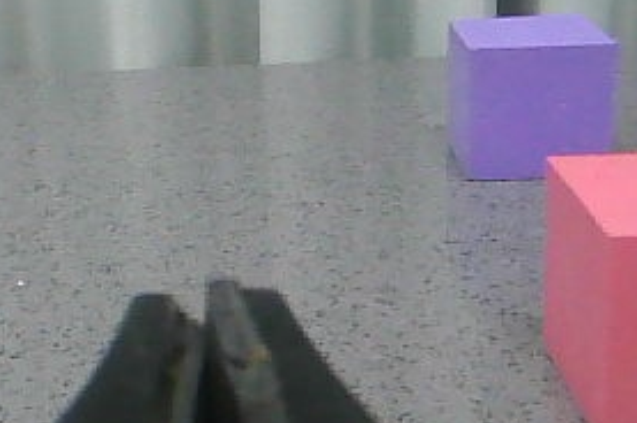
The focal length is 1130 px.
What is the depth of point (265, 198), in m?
0.482
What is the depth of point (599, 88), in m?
0.475
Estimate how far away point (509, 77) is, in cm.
47.5
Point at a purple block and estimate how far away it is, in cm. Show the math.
Position in the image: (532, 79)
Endpoints: (449, 96), (612, 96)
Size in the image = 612 - 449 = 163 px
Real size ≈ 6.8 cm
Depth = focal length · real size / size in the image = 1130 · 6.8 / 163 = 47.1 cm
